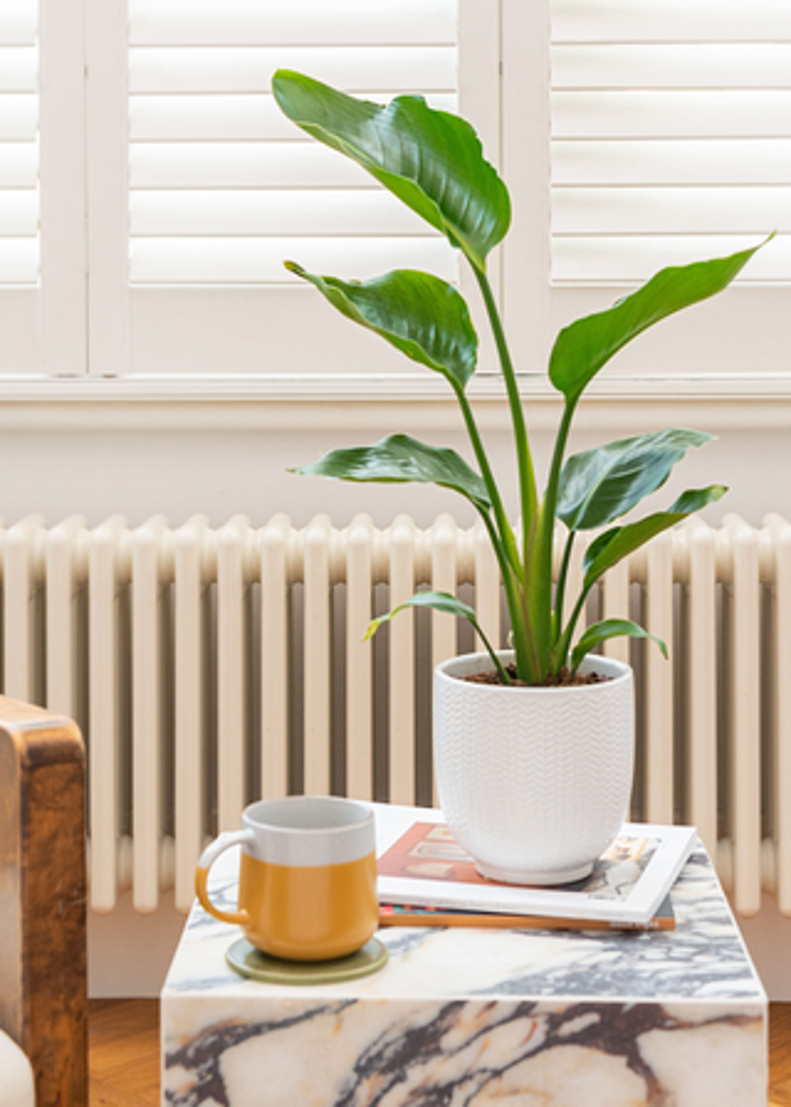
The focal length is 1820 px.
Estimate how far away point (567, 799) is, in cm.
118.6
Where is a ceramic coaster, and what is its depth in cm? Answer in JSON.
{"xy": [305, 969], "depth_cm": 110.7}
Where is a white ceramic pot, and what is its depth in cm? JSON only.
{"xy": [535, 769], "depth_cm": 118.6}
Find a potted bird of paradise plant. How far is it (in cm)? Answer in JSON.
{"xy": [547, 678], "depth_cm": 123.4}
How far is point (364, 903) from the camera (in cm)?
111.5
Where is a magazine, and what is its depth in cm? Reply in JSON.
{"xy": [468, 890], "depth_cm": 120.9}
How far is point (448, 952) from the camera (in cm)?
114.6
